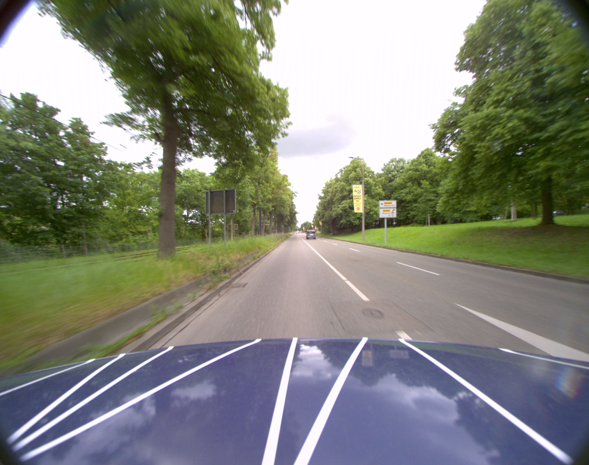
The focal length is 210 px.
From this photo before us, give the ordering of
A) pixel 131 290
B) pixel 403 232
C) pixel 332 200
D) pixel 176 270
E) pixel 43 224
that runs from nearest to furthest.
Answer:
pixel 131 290
pixel 176 270
pixel 43 224
pixel 403 232
pixel 332 200

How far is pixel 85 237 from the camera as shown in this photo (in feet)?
60.6

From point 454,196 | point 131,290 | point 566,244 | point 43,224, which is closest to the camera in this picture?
point 131,290

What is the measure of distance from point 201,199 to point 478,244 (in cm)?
3522

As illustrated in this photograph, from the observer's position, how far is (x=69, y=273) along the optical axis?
163 inches

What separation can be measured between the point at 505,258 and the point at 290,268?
9.72 metres

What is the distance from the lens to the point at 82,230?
1752cm

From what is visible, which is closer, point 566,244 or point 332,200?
point 566,244

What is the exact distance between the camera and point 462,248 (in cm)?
1251

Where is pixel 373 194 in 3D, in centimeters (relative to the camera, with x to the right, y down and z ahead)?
(1701, -875, 4541)

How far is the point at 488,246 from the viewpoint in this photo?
12.1 m

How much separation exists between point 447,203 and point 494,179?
3.61 meters

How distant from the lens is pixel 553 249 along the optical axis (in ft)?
30.7

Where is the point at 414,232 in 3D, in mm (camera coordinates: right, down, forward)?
(12955, -215, 22494)

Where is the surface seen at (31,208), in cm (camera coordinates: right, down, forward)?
(-2073, -210, 1625)

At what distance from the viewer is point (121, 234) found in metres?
24.9

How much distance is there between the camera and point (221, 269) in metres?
6.73

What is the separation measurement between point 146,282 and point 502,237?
18023 mm

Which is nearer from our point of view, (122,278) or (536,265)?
(122,278)

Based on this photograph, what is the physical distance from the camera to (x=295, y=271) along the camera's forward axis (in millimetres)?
8820

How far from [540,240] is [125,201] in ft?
126

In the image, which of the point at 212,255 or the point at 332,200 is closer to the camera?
the point at 212,255

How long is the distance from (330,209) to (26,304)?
53040 mm
